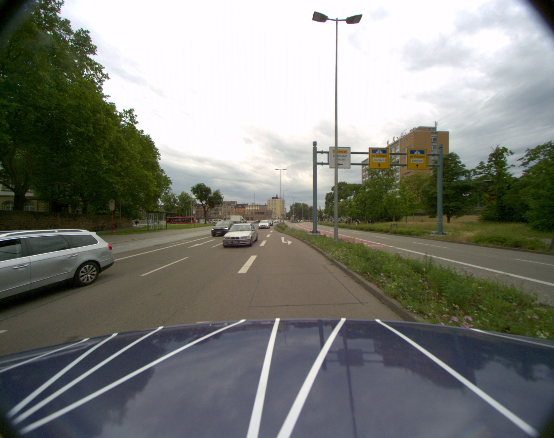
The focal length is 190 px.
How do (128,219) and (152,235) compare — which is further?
(128,219)

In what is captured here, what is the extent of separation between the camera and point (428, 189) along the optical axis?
29.6 meters

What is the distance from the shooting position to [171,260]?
8895 millimetres

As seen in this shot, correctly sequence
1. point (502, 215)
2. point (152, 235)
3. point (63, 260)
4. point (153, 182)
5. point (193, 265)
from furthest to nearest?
point (502, 215) > point (153, 182) > point (152, 235) > point (193, 265) > point (63, 260)

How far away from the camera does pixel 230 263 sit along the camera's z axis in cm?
783

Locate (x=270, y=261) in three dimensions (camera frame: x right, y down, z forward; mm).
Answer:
(-303, 1658, 8024)

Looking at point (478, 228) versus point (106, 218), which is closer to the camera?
point (478, 228)

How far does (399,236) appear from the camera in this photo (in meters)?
20.1

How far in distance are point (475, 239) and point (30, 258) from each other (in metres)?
20.1

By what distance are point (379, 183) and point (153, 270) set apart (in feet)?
163

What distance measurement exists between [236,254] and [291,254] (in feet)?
9.52

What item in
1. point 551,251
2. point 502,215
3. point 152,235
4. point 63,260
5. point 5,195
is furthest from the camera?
point 5,195

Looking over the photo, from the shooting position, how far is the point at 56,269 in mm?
4388

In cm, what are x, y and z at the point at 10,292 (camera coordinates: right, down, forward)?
(-496, 132, 361)

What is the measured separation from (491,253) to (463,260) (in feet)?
13.6

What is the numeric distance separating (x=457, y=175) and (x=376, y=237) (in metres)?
22.3

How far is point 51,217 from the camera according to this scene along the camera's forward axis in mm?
18327

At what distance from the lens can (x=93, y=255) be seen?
534cm

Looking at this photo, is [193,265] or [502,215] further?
[502,215]

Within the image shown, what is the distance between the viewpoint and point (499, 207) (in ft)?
88.6

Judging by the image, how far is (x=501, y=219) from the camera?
88.4 ft

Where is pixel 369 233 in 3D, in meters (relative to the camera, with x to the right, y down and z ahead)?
(11.51, 1.54, 24.60)

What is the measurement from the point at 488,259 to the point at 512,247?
471 cm
